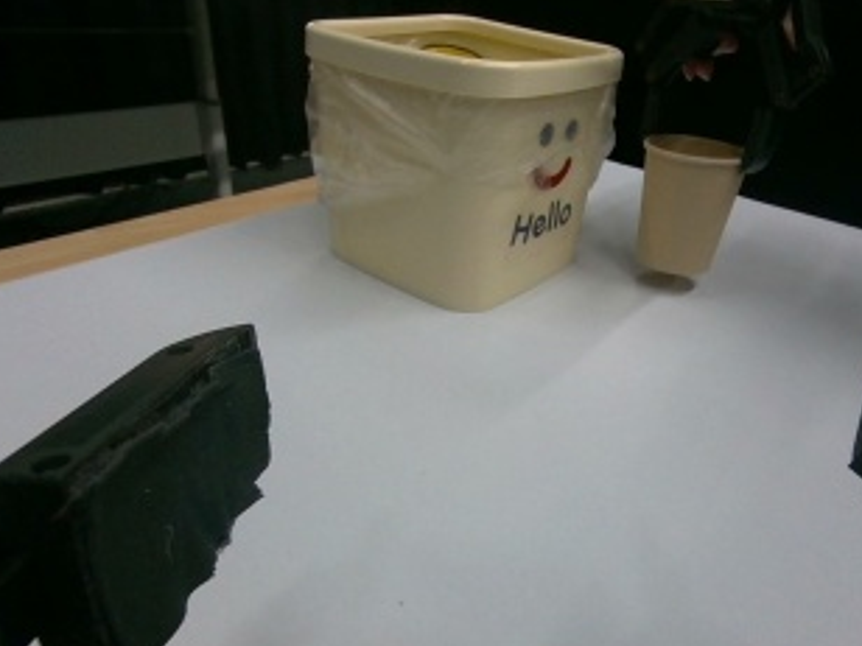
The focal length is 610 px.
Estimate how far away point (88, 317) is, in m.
0.334
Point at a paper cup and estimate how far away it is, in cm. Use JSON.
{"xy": [689, 163], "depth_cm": 37.9}
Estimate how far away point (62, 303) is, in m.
0.342
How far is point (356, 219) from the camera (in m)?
0.392
